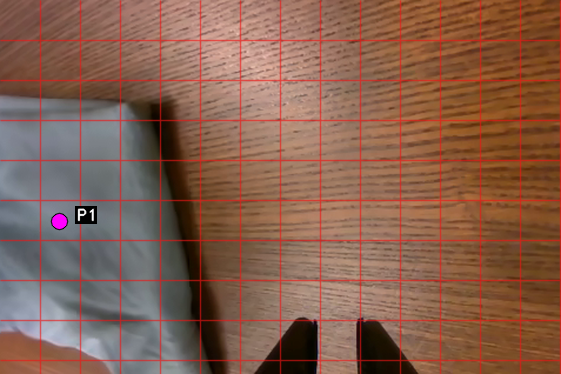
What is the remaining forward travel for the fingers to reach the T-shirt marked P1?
13.1cm
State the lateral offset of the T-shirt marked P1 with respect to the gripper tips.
Left by 17.0cm
